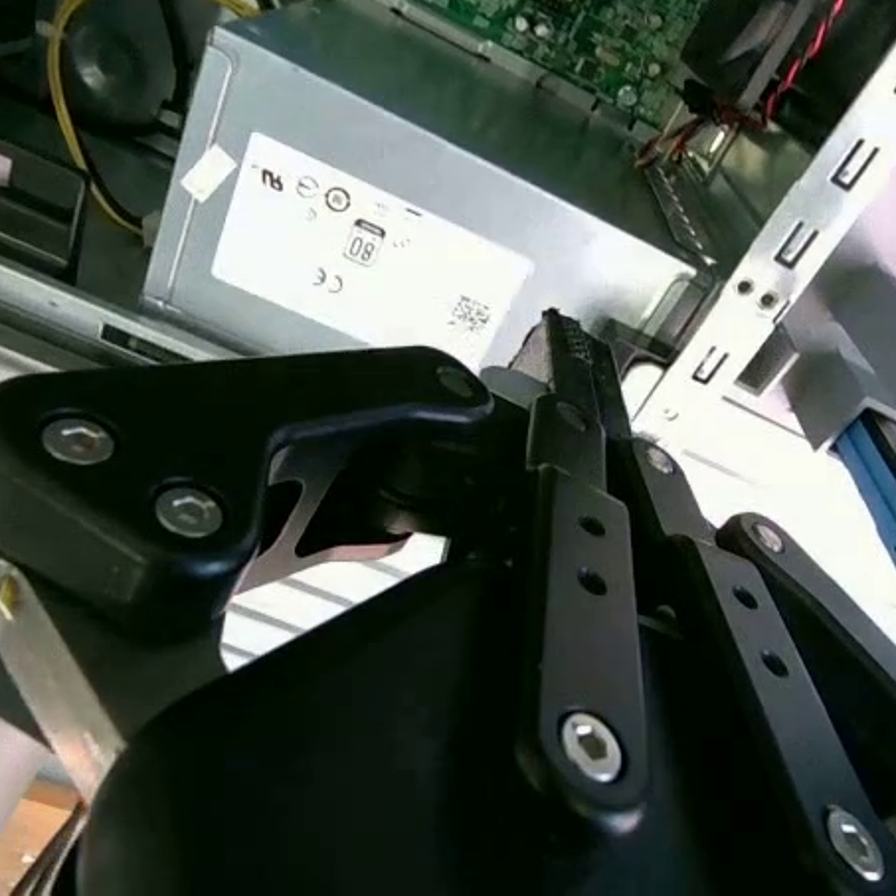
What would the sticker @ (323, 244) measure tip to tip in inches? Around 3.0 in.
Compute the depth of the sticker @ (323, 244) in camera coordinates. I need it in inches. Around 8.2 in.
